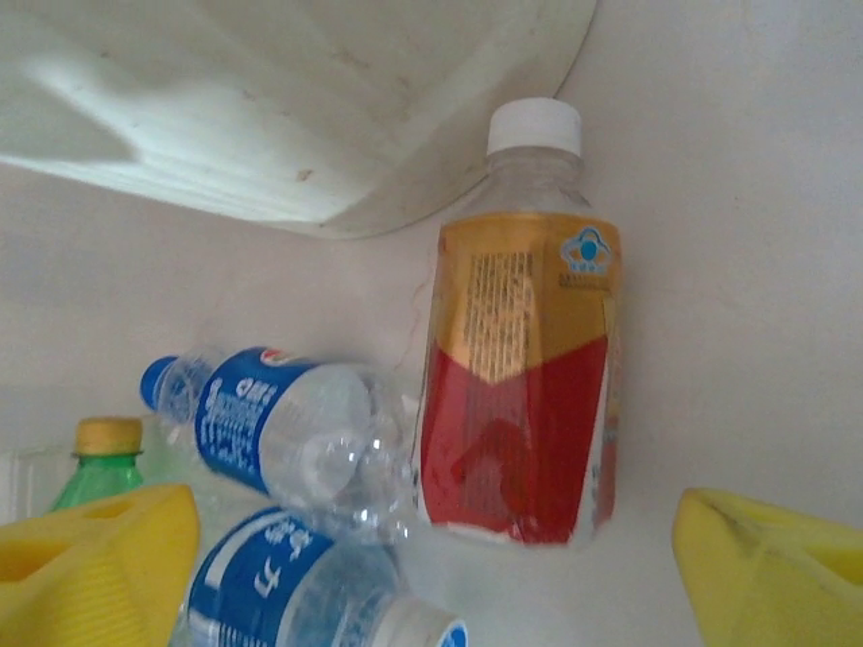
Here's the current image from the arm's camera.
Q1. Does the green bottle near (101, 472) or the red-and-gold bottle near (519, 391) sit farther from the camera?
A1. green bottle

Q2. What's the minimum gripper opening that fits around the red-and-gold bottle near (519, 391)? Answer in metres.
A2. 0.054

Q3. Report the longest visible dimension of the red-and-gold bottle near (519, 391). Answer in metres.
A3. 0.128

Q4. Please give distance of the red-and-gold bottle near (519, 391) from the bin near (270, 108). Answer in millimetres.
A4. 94

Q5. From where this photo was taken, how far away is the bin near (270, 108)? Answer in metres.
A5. 0.128

